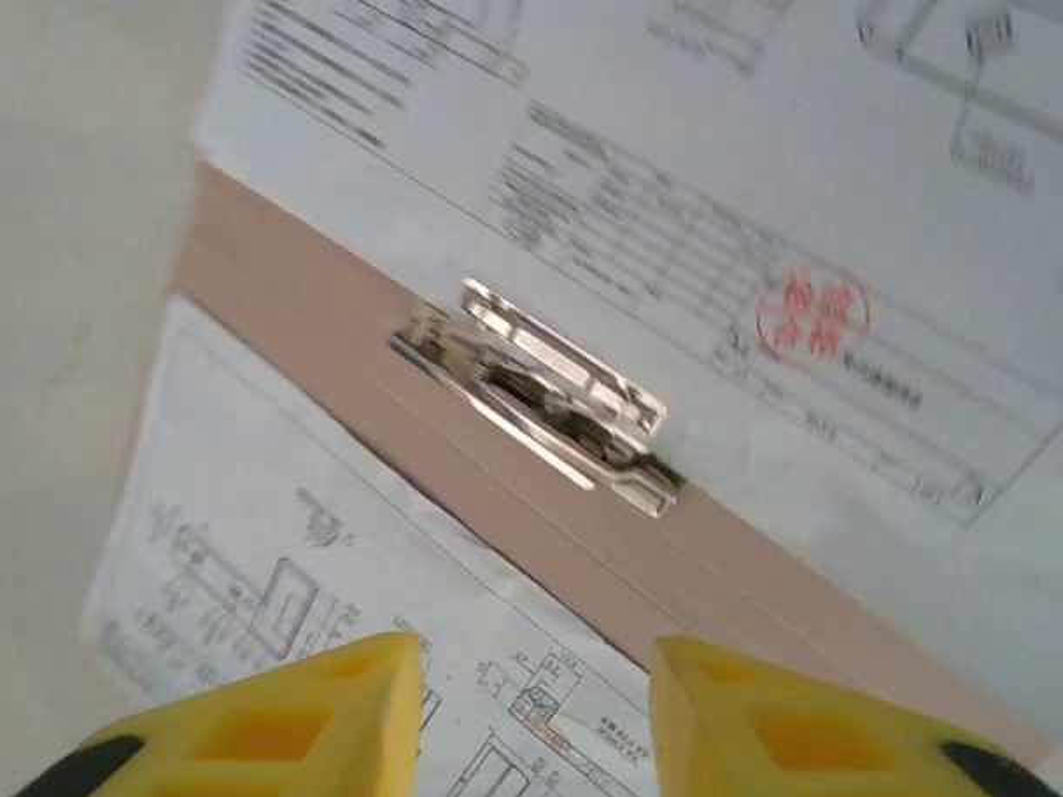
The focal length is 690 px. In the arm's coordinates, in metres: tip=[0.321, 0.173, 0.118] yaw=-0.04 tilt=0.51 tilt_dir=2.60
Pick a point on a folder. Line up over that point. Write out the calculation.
Folder: pixel (302, 331)
Where the gripper would land: (708, 466)
Offset right in the image ≈ -0.141 m
Offset up in the image ≈ 0.030 m
Image right, in the arm's axes = (cos(yaw), sin(yaw)) = (cos(-0.04), sin(-0.04)) = (0.999, -0.040)
Image up, in the arm's axes = (-sin(yaw), cos(yaw)) = (0.040, 0.999)
Move = offset right × image right + offset up × image up = -0.141 × (0.999, -0.040) + 0.030 × (0.040, 0.999) = (-0.140, 0.036) m
New position = tip + move = (0.321, 0.173) + (-0.140, 0.036) = (0.181, 0.209) m
Distance to move = √((-0.140)² + 0.036²) = 0.145 m
Lined up to begin with (within 0.02 m)? 0.145 ≥ 0.02, so no
